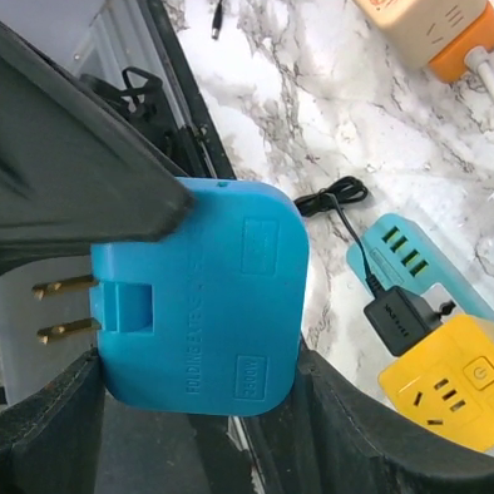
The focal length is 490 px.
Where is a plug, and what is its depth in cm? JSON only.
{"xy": [401, 316], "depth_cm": 27.3}
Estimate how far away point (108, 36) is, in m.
0.666
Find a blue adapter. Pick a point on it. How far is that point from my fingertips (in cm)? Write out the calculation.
Where the fingertips would meet: pixel (209, 360), depth: about 14.9 cm
Blue adapter: pixel (197, 307), depth: about 12.8 cm
Forward = object depth - fingertip depth = 12.8 - 14.9 = -2.1 cm
Right of the fingertips: about -0.2 cm
Down from the fingertips: about -1.6 cm
Distance = sqrt(forward^2 + right^2 + down^2) = sqrt((-2.1)^2 + (-0.2)^2 + (-1.6)^2) = 2.6 cm
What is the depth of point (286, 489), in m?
0.411
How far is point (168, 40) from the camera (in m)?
0.577
